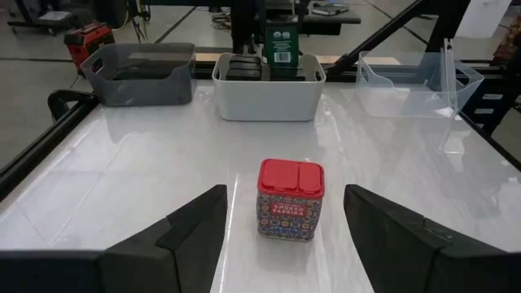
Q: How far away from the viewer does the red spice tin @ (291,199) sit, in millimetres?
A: 252 millimetres
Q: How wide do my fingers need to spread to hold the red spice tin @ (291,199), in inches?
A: 2.4 inches
